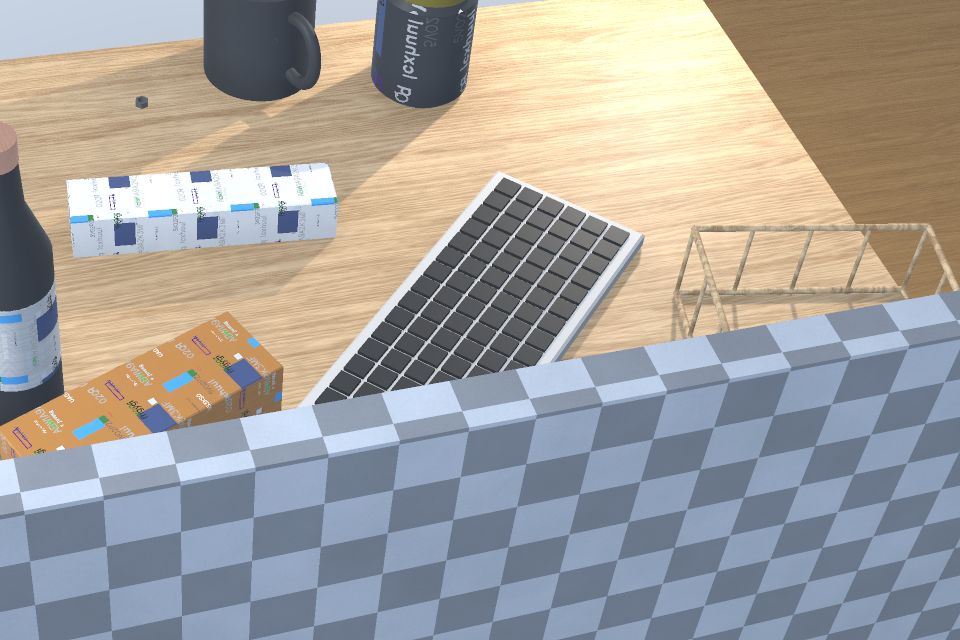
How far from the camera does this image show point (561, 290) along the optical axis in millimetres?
1296

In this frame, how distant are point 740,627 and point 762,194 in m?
0.766

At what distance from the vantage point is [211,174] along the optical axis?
1.304 m

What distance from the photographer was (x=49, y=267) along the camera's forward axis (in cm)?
108.5

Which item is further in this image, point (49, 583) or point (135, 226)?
point (135, 226)

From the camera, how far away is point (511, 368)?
1.231 metres

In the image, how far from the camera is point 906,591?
72.5 cm

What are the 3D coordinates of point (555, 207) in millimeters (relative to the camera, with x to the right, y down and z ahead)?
(59, -88, 1355)

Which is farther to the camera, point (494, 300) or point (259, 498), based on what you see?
point (494, 300)

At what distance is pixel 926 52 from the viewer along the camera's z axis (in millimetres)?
2887

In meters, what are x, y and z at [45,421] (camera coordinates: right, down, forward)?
(-0.264, 0.062, 1.056)

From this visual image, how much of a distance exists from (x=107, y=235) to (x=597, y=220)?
372mm

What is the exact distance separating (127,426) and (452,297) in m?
0.300

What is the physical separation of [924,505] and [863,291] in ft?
2.261

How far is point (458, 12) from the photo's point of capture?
1.379 meters

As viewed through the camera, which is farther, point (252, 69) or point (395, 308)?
point (252, 69)

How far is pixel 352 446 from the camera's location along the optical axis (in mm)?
533
